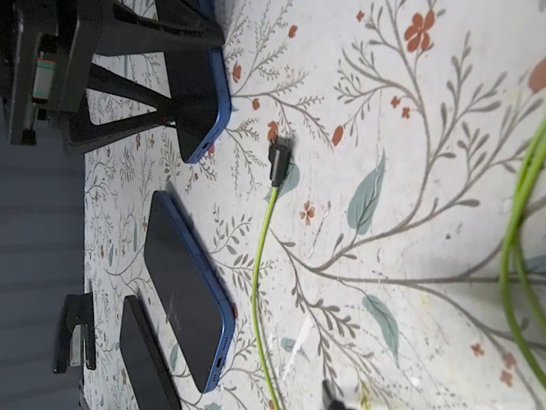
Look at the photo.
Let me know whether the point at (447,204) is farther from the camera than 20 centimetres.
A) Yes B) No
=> B) No
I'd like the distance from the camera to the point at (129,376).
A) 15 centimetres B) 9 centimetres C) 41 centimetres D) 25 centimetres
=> C) 41 centimetres
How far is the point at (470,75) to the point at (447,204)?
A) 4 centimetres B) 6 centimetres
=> A) 4 centimetres
